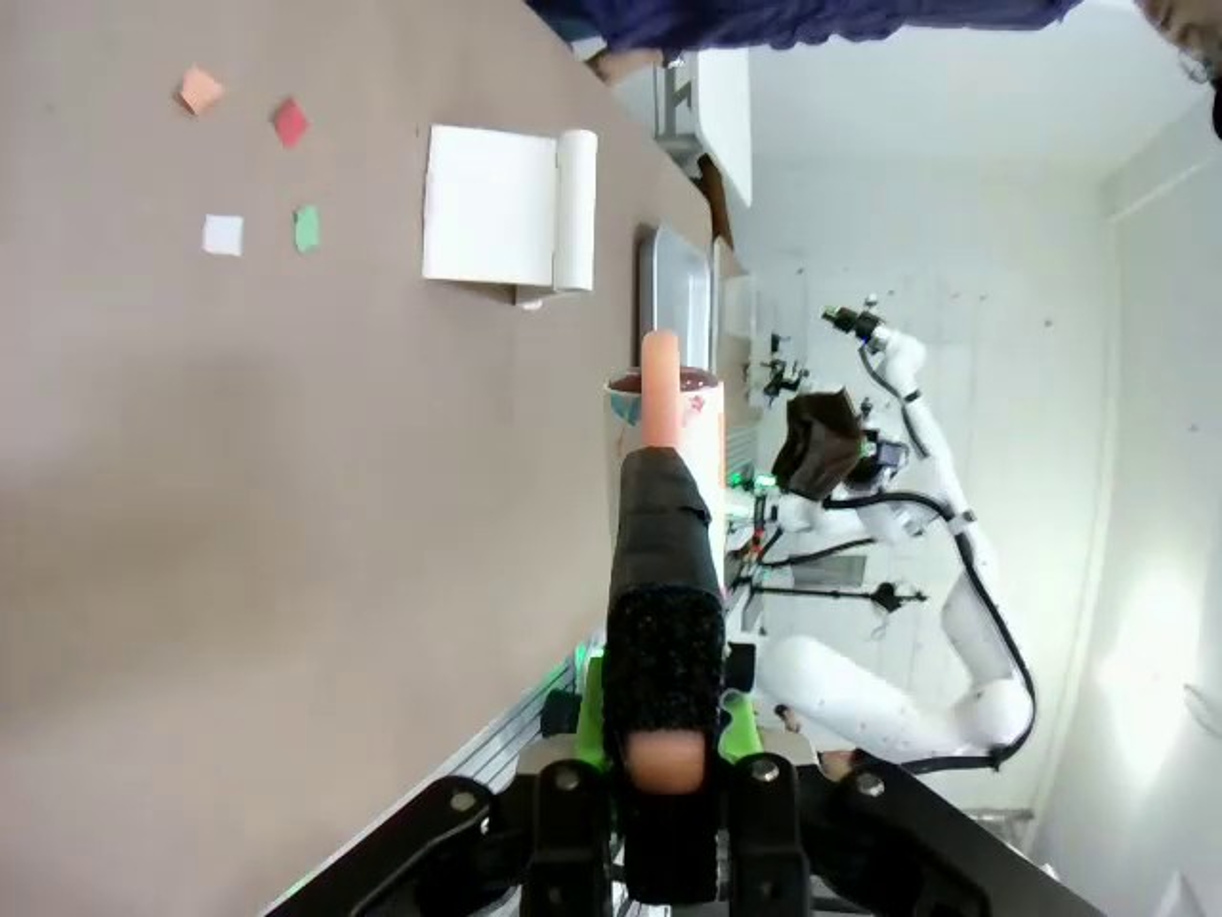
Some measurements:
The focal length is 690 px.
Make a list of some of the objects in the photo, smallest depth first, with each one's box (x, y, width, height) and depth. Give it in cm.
orange paper square: [179, 67, 46, 48]; 23.3 cm
white paper square: [202, 214, 42, 42]; 26.4 cm
red paper square: [273, 99, 36, 48]; 29.0 cm
green paper square: [294, 204, 27, 48]; 31.4 cm
silver metal tray: [638, 225, 76, 146]; 96.5 cm

